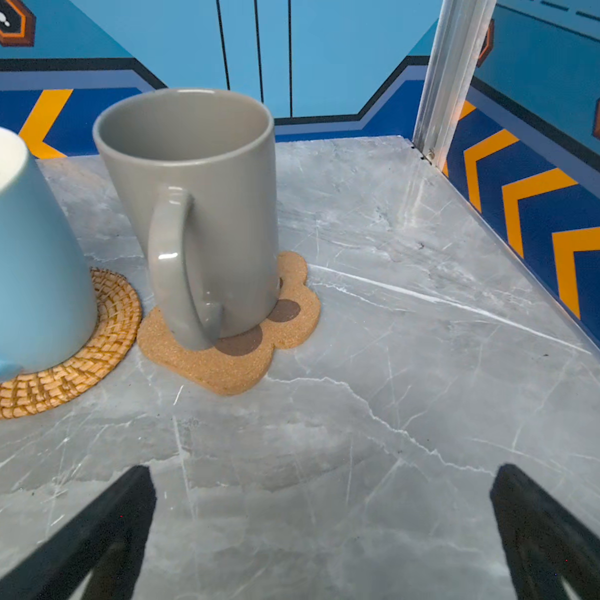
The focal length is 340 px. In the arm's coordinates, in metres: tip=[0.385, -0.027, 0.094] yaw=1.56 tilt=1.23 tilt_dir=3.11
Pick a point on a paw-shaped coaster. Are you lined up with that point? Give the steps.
Paw-shaped coaster: pixel (233, 364)
Where the gripper would land if lowered vertically: (314, 543)
Error right in the image ≈ -0.051 m
Error up in the image ≈ 0.084 m
Image right, in the arm's axes = (cos(yaw), sin(yaw)) = (cos(1.56), sin(1.56)) = (0.011, 1.000)
Image up, in the arm's axes = (-sin(yaw), cos(yaw)) = (-1.000, 0.011)
Move = error right × image right + error up × image up = -0.051 × (0.011, 1.000) + 0.084 × (-1.000, 0.011) = (-0.085, -0.050) m
Target = tip + move = (0.385, -0.027) + (-0.085, -0.050) = (0.300, -0.077) m
Distance to move = √((-0.085)² + (-0.050)²) = 0.099 m
Lined up (within 0.02 m)? 0.099 ≥ 0.02, so no
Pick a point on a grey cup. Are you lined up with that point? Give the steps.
Grey cup: pixel (202, 208)
Where the gripper would land if lowered vertically: (314, 543)
Error right in the image ≈ -0.054 m
Error up in the image ≈ 0.098 m
Image right, in the arm's axes = (cos(yaw), sin(yaw)) = (cos(1.56), sin(1.56)) = (0.011, 1.000)
Image up, in the arm's axes = (-sin(yaw), cos(yaw)) = (-1.000, 0.011)
Move = error right × image right + error up × image up = -0.054 × (0.011, 1.000) + 0.098 × (-1.000, 0.011) = (-0.099, -0.053) m
Target = tip + move = (0.385, -0.027) + (-0.099, -0.053) = (0.286, -0.080) m
Distance to move = √((-0.099)² + (-0.053)²) = 0.112 m
Lined up (within 0.02 m)? 0.112 ≥ 0.02, so no
